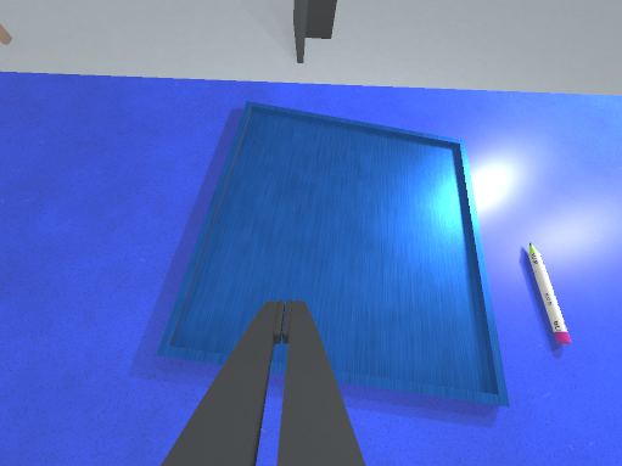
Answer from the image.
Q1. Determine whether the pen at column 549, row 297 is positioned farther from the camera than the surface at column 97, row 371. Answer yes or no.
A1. Yes.

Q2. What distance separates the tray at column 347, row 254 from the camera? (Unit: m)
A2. The tray at column 347, row 254 sits 0.273 m from the camera.

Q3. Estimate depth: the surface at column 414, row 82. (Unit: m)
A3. From where the picture was taken, the surface at column 414, row 82 is about 1.895 m away.

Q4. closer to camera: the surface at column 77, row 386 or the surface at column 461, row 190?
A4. Between the surface at column 77, row 386 and the surface at column 461, row 190, the one that comes first in depth is the surface at column 77, row 386.

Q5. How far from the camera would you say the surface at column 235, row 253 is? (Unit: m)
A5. The surface at column 235, row 253 sits 0.261 m from the camera.

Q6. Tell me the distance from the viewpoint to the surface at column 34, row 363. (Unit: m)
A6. The surface at column 34, row 363 has a depth from the camera of 0.209 m.

